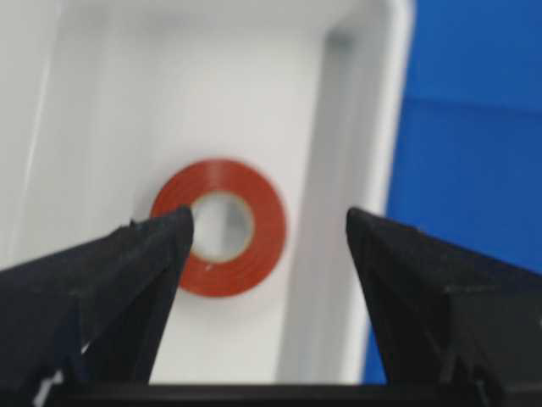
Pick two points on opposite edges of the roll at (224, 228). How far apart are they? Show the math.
Real size ~ 7.5 cm
Opposite edges: (196, 162), (251, 289)
Size in the image = sqrt((251 - 196)**2 + (289 - 162)**2) = 138 px
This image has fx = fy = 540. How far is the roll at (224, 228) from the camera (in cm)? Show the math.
Distance from the camera = focal length * real size / size in the image = 540 * 7.5 / 138 = 29.3 cm
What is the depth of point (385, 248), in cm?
12.6
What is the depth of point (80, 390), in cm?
8.8
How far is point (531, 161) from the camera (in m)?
0.316
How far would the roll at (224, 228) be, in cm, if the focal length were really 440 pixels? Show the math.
Distance from the camera = focal length * real size / size in the image = 440 * 7.5 / 138 = 23.9 cm
